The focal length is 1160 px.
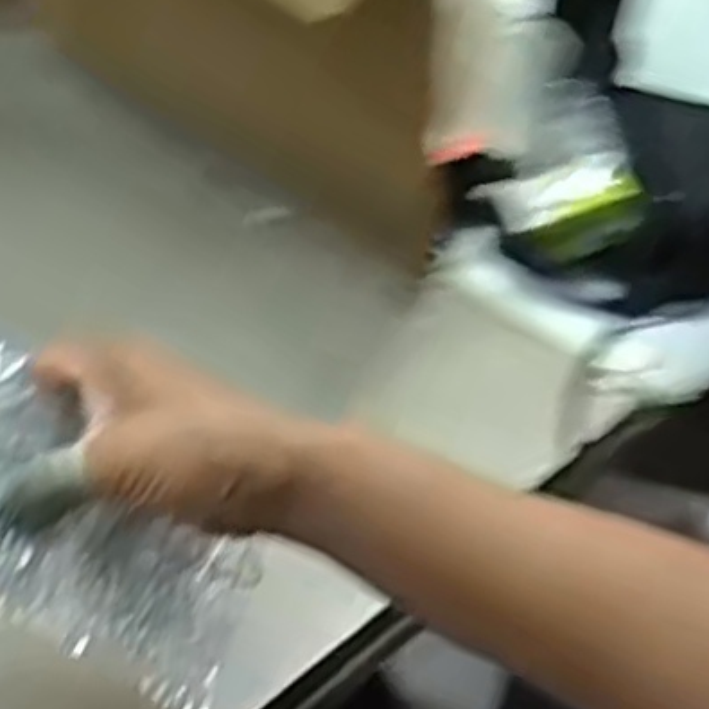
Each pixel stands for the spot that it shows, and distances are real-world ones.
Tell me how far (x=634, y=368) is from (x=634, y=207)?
12.4cm

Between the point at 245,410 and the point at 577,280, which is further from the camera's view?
the point at 577,280

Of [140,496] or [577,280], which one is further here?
[577,280]

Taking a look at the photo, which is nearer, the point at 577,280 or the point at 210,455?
the point at 210,455

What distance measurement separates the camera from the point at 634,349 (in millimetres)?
718

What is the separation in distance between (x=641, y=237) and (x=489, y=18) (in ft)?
0.657

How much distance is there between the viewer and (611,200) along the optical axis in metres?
0.761

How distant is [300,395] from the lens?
0.770m

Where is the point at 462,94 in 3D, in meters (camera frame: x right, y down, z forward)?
(0.079, -0.191, 0.844)

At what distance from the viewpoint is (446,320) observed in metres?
0.728

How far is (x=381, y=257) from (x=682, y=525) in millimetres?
270

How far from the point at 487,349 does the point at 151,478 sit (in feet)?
1.174

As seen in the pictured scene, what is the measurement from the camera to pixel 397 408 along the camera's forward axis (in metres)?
0.764

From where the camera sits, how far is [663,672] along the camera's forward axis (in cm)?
42.0

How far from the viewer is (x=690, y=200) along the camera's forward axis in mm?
765

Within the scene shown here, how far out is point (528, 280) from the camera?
771 mm

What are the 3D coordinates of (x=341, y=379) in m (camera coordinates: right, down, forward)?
(-0.008, 0.016, 0.761)

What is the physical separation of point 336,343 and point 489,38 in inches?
10.10

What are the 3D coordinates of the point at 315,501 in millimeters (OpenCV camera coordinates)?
(-14, 52, 420)

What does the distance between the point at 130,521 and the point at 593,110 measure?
0.519m

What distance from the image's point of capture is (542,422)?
0.749 metres
